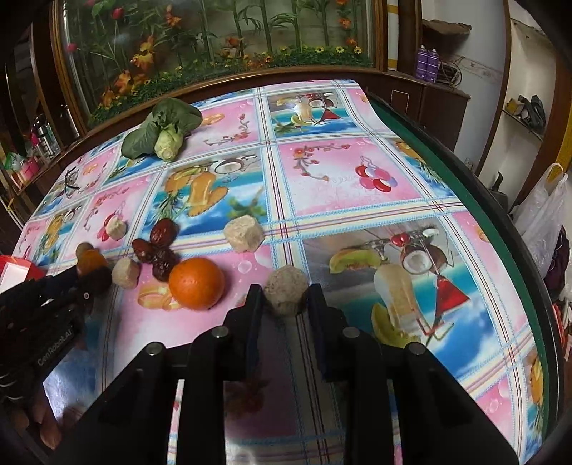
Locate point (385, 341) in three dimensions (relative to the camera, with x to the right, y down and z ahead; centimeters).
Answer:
(5.6, 5.8, 10.1)

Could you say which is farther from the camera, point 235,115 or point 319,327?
point 235,115

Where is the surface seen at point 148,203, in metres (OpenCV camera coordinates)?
(-0.143, -0.034, 0.199)

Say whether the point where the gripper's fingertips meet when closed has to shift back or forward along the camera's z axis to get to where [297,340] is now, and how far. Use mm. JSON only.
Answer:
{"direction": "back", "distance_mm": 21}

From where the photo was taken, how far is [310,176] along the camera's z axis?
0.651 feet

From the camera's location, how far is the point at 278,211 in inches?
6.77

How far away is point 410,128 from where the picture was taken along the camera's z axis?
0.259 meters

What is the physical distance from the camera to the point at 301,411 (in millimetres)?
83

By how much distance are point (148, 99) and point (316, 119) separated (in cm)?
105.2

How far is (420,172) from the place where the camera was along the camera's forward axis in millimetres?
195

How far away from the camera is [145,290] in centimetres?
13.3

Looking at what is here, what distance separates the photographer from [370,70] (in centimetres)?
80.0

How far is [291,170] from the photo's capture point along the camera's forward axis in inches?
8.18

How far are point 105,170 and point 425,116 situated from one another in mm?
1322

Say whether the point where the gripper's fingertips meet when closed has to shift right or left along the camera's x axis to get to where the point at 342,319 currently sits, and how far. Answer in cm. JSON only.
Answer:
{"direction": "right", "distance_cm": 2.4}

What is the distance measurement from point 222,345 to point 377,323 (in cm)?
8.4

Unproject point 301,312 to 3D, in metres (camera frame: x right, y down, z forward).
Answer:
(0.010, 0.043, 0.118)

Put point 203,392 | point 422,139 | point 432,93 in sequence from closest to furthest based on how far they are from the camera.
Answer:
point 203,392 < point 422,139 < point 432,93

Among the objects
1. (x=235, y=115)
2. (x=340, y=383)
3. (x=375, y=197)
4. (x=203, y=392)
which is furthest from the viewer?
(x=235, y=115)

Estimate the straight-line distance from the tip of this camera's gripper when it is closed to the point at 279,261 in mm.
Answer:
24

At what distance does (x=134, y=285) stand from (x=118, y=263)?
2.2 cm

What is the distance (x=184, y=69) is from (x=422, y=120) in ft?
4.115

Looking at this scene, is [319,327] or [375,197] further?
[375,197]

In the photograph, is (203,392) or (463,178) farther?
(463,178)

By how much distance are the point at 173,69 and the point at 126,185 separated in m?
1.001

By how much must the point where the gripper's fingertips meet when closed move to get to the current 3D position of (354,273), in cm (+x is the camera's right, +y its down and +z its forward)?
(4.3, -1.3, 0.2)

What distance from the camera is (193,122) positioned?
26.7 centimetres
